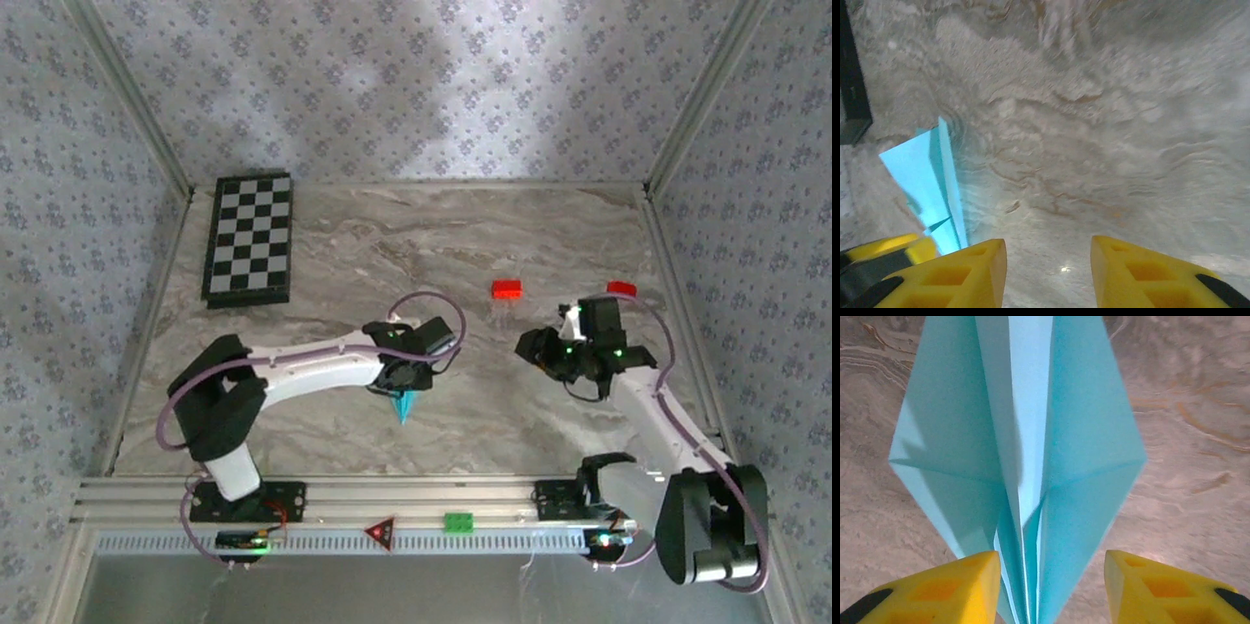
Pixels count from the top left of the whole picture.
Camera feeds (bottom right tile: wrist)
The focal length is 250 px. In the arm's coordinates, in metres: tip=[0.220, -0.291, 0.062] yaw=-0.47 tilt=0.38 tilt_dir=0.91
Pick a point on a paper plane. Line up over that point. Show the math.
Paper plane: at (1019, 444)
Spot straight below the gripper: (1047, 541)
Gap right in the picture ≈ -0.011 m
Gap up in the picture ≈ 0.045 m
Picture right, in the arm's axes = (cos(yaw), sin(yaw)) = (cos(-0.47), sin(-0.47)) = (0.892, -0.453)
Picture up, in the arm's axes = (-sin(yaw), cos(yaw)) = (0.453, 0.892)
Move = gap right × picture right + gap up × picture up = -0.011 × (0.892, -0.453) + 0.045 × (0.453, 0.892) = (0.011, 0.045) m
Goal = tip + move = (0.220, -0.291) + (0.011, 0.045) = (0.231, -0.246) m
Length of the move = √(0.011² + 0.045²) = 0.046 m
Lined up to begin with (within 0.02 m)? 0.046 ≥ 0.02, so no
